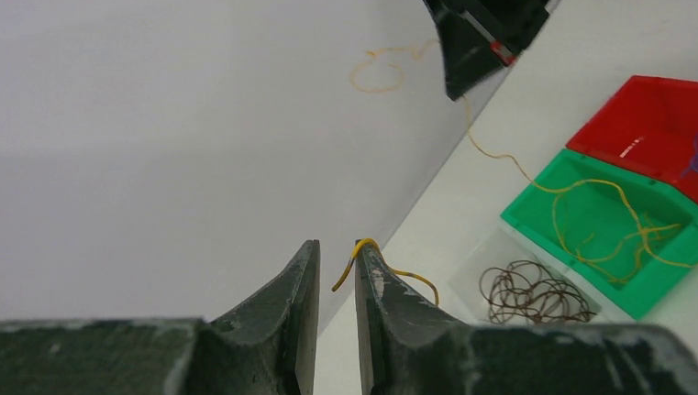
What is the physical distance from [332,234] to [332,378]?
26.1 cm

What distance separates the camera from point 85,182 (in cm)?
60.3

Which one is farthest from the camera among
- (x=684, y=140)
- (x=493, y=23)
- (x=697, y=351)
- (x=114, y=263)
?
(x=114, y=263)

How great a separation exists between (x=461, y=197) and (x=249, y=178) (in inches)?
15.02

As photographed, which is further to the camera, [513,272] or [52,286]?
[52,286]

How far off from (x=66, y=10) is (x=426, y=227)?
0.660 meters

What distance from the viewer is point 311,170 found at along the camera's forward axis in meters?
0.740

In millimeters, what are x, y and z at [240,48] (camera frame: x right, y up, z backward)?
(-178, 246, -646)

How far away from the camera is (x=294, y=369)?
0.233 feet

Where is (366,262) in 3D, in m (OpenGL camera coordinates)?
(0.005, -0.019, -0.116)

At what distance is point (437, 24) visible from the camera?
0.989 feet

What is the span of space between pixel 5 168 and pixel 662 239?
851mm

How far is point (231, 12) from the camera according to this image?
62.9cm

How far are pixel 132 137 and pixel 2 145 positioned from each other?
0.552 ft

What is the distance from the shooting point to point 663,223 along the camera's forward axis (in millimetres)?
439

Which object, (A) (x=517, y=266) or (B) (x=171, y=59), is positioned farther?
(B) (x=171, y=59)

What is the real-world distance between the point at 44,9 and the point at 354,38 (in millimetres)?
468

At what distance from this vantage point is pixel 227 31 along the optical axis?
2.076 ft

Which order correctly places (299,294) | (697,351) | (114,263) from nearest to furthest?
(299,294)
(697,351)
(114,263)

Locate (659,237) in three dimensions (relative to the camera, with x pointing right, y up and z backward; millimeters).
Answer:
(340, -44, -436)

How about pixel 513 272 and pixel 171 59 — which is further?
pixel 171 59

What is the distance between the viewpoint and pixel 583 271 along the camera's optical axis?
40.3cm

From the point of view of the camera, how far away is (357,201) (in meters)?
0.792
